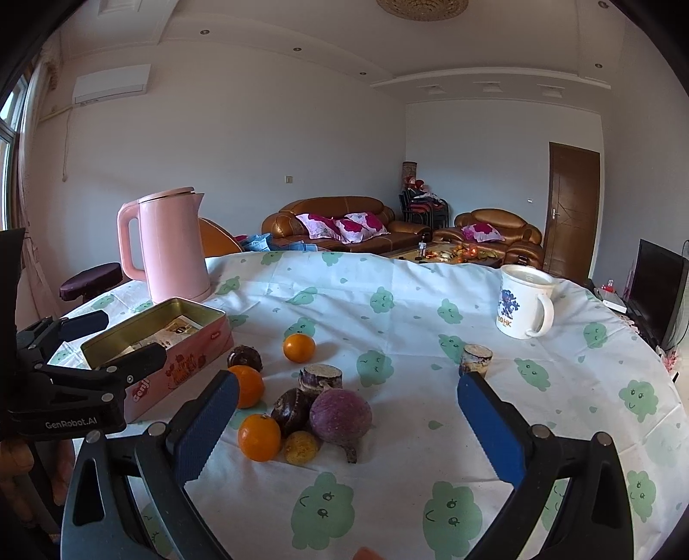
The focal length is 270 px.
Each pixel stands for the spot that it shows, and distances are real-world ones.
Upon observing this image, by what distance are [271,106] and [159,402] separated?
321.3 centimetres

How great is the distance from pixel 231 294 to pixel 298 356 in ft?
0.889

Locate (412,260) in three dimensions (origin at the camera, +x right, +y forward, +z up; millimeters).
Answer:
(484, 1922, 271)

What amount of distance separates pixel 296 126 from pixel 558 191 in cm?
380.7

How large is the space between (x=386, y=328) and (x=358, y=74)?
4.164 metres

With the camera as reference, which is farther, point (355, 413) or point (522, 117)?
point (522, 117)

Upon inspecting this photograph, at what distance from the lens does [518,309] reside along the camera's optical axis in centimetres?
33.1

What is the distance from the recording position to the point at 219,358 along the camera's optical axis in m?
0.308

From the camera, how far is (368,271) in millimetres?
502

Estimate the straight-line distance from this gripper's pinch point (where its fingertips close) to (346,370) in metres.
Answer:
0.171

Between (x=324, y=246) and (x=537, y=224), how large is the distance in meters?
3.284

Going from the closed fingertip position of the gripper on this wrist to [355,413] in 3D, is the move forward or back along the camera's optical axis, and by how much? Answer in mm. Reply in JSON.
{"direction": "forward", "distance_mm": 55}

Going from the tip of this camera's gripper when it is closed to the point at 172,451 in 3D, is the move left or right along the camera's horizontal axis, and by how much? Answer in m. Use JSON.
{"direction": "left", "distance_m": 0.053}

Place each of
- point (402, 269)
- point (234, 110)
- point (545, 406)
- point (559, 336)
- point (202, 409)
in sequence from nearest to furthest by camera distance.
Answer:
point (202, 409)
point (545, 406)
point (559, 336)
point (402, 269)
point (234, 110)

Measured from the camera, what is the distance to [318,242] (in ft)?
7.619

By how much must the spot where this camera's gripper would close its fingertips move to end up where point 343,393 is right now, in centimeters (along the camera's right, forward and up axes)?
(-0.4, 6.5, -3.8)

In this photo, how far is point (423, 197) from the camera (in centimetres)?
390.3

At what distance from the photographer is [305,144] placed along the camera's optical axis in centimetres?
286.6

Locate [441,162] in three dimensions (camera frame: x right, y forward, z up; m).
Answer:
(1.607, 3.913, 2.304)

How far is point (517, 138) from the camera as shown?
2923 millimetres

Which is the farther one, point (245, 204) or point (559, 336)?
point (245, 204)

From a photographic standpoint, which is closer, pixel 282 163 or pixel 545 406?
pixel 545 406

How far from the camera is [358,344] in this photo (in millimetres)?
342

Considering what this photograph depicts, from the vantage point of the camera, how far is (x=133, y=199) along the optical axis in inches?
66.13

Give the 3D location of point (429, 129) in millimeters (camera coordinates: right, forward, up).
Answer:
(1454, 3842, 2959)

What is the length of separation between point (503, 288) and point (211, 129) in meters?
2.839

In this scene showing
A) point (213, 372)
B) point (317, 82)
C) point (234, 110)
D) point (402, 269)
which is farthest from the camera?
point (317, 82)
